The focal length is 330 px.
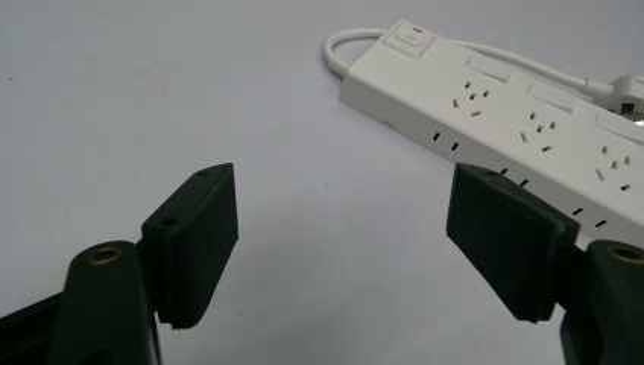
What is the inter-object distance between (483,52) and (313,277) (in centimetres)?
21.8

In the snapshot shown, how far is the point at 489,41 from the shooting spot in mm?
294

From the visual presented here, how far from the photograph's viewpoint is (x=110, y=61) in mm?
228

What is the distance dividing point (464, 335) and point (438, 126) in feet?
0.38

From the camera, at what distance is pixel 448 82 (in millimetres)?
216

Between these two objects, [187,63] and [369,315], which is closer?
[369,315]

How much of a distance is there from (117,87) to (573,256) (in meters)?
0.25

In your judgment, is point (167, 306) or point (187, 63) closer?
point (167, 306)

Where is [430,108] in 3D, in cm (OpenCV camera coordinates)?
(6.6, -4.5, 20.1)

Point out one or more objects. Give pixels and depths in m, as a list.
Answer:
- power strip (523, 114): 0.206 m

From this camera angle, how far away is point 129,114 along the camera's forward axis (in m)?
0.20

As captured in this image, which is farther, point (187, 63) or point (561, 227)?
point (187, 63)

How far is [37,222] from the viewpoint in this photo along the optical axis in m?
0.16

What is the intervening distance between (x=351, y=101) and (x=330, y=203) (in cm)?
7.9

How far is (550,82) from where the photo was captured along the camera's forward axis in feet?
0.89

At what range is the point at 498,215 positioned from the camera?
0.276ft

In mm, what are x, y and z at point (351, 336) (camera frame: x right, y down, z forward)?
(13, 69, 148)

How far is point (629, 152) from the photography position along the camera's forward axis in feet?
0.64
